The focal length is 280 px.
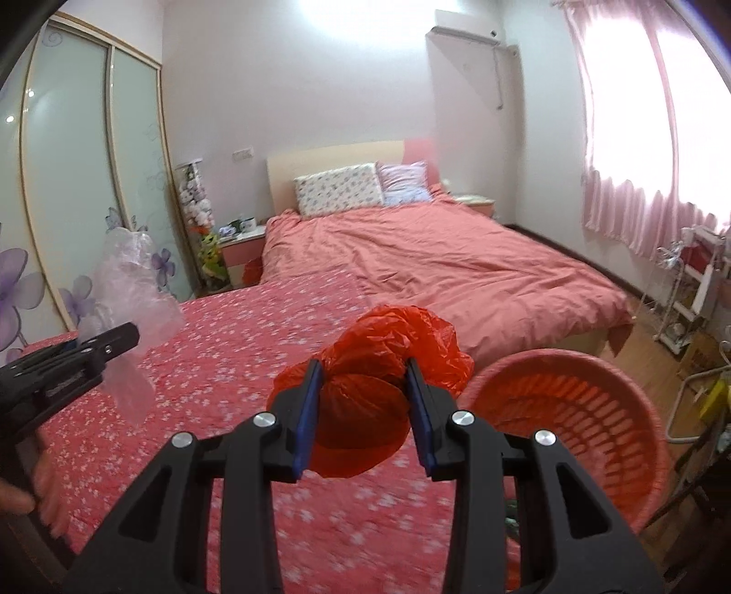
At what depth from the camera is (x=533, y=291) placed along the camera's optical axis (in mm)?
871

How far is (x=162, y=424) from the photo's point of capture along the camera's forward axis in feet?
0.813

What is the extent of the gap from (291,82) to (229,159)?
86.0 centimetres

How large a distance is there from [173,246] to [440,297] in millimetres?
2147

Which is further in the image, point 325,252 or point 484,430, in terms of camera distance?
point 325,252

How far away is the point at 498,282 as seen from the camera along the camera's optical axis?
95.6cm

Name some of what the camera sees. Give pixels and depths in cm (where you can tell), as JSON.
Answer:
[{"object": "nightstand", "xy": [242, 247], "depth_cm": 203.2}, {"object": "pink quilt", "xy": [433, 265], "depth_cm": 116.4}, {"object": "pink plastic basket", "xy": [593, 411], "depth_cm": 27.4}, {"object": "crumpled red plastic bag", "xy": [378, 366], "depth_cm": 10.9}, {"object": "rack", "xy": [694, 283]}, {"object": "clear bag", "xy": [128, 283]}]

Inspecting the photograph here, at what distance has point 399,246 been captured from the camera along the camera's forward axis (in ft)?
4.605

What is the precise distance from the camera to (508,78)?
2.076 m

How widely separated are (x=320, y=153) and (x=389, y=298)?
1751 mm

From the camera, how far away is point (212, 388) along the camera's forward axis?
30.4 centimetres

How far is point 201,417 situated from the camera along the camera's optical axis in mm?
263

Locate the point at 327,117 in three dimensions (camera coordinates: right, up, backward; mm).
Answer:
(-311, 1564, -2041)

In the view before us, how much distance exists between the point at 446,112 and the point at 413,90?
392 millimetres

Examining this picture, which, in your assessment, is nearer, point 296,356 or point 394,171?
point 296,356

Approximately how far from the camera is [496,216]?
283.4cm

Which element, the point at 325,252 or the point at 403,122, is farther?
the point at 403,122

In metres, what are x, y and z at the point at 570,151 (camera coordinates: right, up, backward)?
(1.932, 1.383, -1.813)
